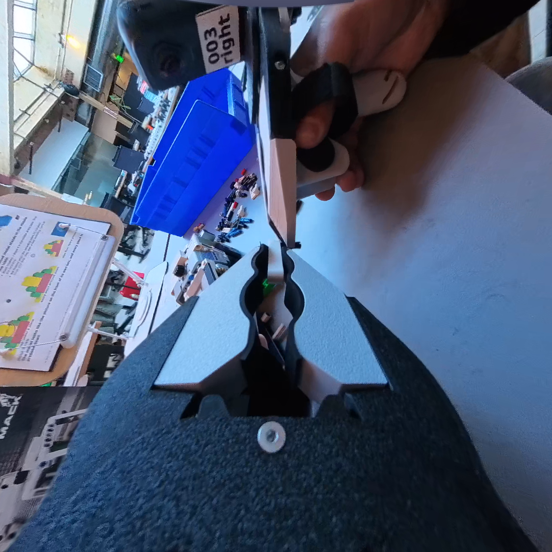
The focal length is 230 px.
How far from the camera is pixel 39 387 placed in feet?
1.20

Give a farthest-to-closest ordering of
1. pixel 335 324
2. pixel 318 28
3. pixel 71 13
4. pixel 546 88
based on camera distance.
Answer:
pixel 71 13, pixel 546 88, pixel 318 28, pixel 335 324

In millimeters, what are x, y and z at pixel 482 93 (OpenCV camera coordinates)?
(128, -113, 144)

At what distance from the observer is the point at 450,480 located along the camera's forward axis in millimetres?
47

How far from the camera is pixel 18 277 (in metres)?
0.41

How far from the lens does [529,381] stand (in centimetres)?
9.5

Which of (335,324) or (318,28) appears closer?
(335,324)

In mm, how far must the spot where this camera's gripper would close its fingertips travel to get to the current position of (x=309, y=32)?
148

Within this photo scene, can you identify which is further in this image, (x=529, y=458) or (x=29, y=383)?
(x=29, y=383)

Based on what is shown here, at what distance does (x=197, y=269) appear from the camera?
9.60 inches

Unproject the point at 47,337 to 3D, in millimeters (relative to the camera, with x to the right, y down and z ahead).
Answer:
(-382, 102, 388)

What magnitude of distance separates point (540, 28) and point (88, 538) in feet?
4.35

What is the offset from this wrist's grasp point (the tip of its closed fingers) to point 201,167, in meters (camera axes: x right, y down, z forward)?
(-0.128, -0.172, 0.245)

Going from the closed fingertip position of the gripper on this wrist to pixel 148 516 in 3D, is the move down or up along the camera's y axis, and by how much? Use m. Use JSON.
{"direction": "down", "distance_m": 0.056}

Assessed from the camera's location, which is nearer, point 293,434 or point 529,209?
point 293,434

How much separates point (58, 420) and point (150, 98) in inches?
193.82

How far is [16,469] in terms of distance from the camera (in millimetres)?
310

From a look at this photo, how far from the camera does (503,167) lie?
12.4 centimetres

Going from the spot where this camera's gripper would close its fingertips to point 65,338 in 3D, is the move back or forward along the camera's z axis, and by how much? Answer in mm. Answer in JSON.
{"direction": "forward", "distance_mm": 230}

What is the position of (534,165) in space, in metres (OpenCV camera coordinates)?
(0.128, -0.055, 0.115)

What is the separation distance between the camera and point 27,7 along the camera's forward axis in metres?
4.39

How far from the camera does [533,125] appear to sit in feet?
0.40

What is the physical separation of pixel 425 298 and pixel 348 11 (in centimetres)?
17.1

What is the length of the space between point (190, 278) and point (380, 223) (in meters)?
0.18

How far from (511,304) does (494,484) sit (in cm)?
7.5

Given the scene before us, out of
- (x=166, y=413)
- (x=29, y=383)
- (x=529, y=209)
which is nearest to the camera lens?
(x=166, y=413)

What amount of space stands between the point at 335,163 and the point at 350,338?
0.415 feet
